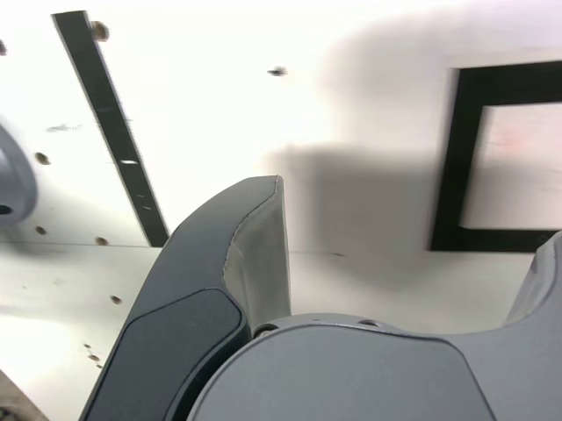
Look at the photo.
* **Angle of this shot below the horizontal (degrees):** 54°
